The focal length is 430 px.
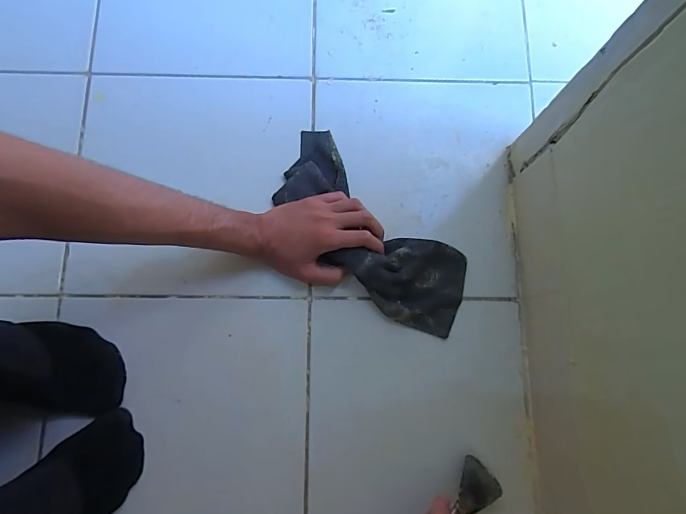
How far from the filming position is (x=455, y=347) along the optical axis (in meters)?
0.520

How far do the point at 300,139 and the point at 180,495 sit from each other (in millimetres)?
446

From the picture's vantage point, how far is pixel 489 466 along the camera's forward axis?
0.493m

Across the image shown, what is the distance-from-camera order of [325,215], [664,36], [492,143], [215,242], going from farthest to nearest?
[492,143] → [325,215] → [215,242] → [664,36]

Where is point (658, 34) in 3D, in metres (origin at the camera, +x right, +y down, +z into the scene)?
(0.228, -0.161, 0.312)

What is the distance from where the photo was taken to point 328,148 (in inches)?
21.80

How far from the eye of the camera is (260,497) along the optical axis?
487 mm

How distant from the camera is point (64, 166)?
0.304 m

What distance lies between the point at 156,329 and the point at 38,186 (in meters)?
0.261

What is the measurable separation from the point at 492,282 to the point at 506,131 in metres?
0.207

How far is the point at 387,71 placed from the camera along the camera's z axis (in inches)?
23.20

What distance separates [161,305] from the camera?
51.9 cm

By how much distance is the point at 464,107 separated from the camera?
1.921ft

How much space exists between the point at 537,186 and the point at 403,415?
310mm

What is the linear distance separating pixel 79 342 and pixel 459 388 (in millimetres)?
444

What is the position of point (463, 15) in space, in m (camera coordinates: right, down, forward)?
(0.170, -0.341, 0.610)

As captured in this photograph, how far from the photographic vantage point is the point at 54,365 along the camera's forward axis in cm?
48.0

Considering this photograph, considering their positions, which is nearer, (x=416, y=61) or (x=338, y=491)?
(x=338, y=491)

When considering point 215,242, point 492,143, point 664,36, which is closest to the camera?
point 664,36

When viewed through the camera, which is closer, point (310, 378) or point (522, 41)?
point (310, 378)

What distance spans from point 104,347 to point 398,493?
37.6cm

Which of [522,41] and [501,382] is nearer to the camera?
[501,382]

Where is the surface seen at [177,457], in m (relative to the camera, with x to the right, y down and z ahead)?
(-0.187, 0.227, 0.488)
